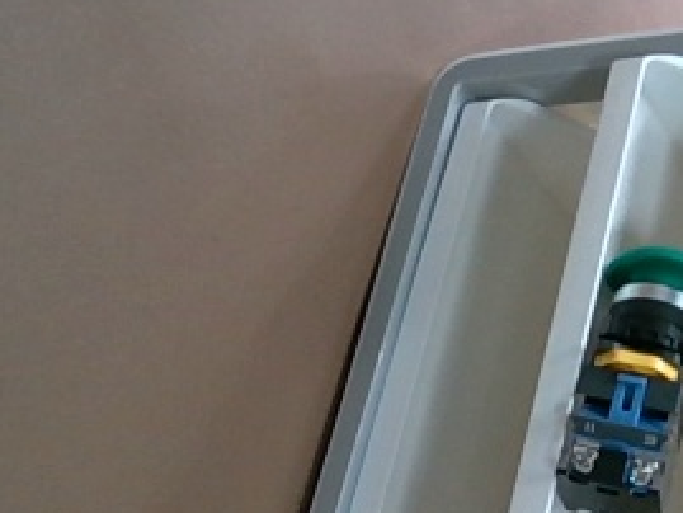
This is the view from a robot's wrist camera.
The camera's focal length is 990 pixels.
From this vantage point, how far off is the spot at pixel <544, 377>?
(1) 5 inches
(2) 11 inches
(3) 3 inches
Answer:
(2)
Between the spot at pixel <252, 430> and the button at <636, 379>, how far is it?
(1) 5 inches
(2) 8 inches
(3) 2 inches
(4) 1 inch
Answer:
(1)
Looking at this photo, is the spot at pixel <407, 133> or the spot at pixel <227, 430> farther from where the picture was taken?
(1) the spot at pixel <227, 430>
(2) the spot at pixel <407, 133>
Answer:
(2)
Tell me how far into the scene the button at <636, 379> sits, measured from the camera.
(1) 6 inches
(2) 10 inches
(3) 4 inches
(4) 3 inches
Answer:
(2)
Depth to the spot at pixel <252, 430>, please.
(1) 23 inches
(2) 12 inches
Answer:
(2)
